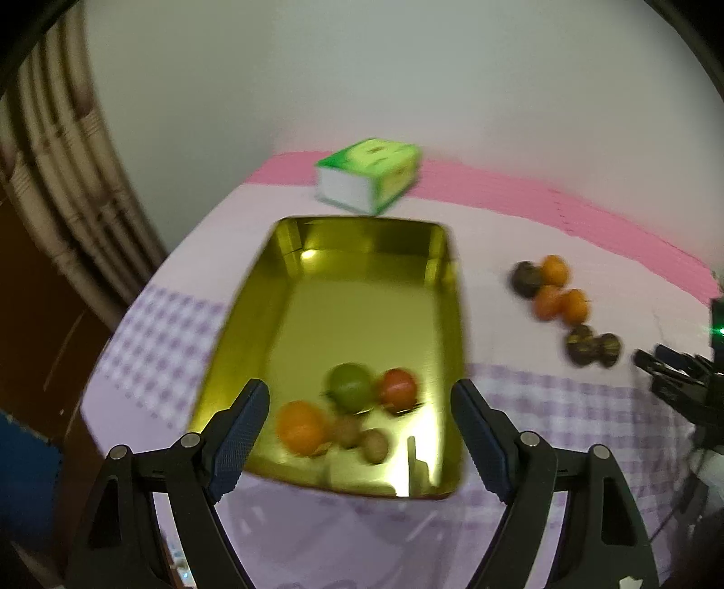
Looking at the red fruit seen at [398, 390] and the golden tray seen at [362, 223], the camera sits closer to the red fruit.
Side to side, the width of the green fruit seen at [351, 388] is about 3.4 centimeters.
The camera sees the green tissue box seen at [371, 175] at a depth of 30.1 centimeters.
